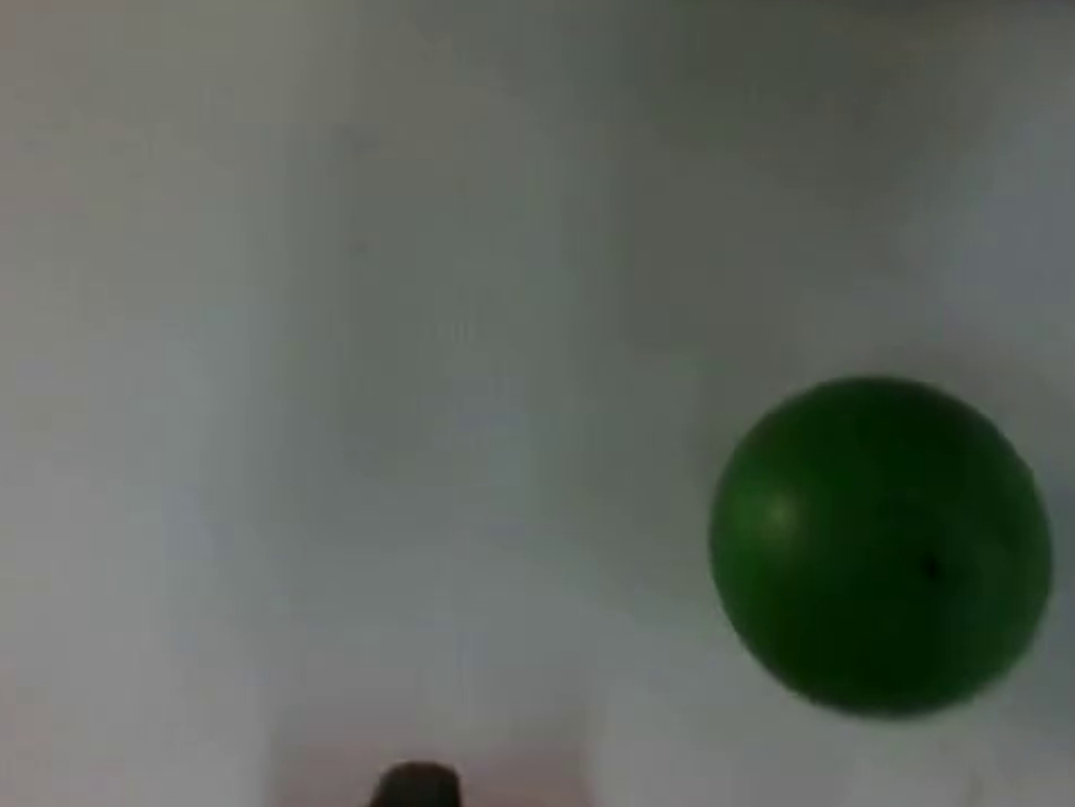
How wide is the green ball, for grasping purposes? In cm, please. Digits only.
4.3
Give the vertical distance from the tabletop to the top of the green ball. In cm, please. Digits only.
4.1
